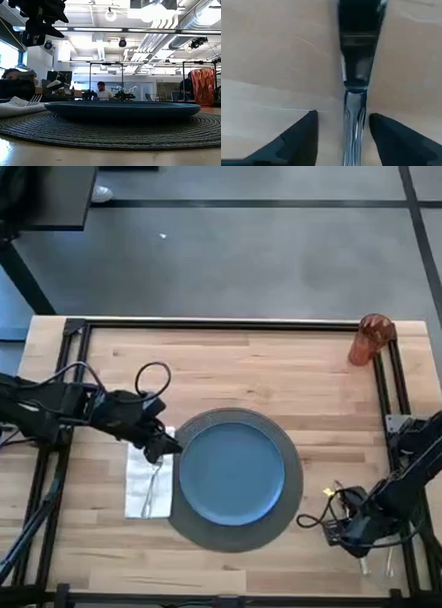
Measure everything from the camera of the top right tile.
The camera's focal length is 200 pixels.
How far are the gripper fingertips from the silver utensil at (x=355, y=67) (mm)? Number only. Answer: 36
